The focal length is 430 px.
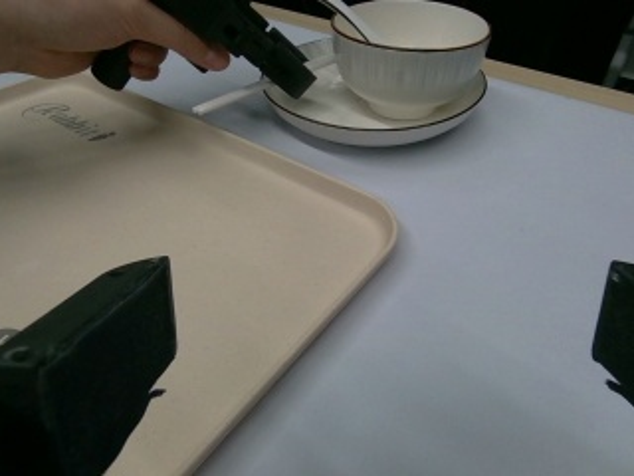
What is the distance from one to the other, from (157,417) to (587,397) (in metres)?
0.182

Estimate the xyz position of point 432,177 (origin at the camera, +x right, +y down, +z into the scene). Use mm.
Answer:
(80, -42, 292)

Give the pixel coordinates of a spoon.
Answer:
(349,18)

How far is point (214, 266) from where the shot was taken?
0.240 meters

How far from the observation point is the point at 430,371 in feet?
0.627

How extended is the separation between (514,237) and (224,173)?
19.2cm

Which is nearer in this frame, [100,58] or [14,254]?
[14,254]

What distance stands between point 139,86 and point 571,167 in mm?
379

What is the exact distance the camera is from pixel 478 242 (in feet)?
0.810

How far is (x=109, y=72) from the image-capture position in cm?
31.4

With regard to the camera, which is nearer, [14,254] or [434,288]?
[434,288]

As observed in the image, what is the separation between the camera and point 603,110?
0.345 meters

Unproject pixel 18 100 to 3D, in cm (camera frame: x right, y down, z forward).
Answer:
(-26.6, -12.3, 39.7)

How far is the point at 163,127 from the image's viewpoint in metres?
0.348

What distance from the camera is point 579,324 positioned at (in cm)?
20.4

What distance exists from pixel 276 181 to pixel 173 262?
88 mm

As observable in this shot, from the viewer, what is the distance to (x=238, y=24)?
0.945 feet

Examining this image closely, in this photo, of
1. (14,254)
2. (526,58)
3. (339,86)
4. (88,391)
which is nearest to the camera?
(88,391)
